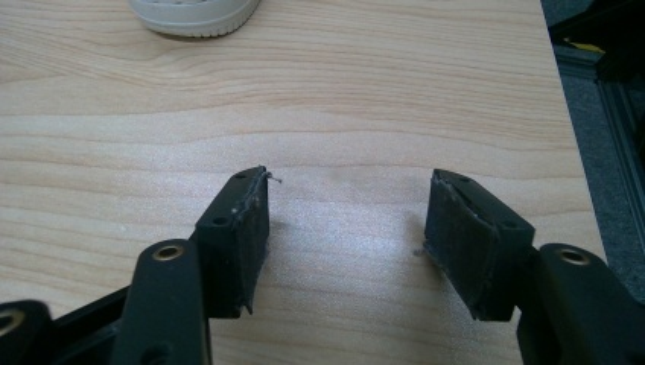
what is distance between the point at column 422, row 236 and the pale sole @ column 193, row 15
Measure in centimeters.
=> 13.3
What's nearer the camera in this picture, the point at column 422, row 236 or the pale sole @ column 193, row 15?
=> point at column 422, row 236
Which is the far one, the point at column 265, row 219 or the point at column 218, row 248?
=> point at column 265, row 219
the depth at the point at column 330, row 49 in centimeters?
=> 15.3
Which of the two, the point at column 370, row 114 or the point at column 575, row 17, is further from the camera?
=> point at column 575, row 17
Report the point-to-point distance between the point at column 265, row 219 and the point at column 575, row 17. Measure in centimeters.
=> 116.1
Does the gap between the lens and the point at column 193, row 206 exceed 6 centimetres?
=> Yes
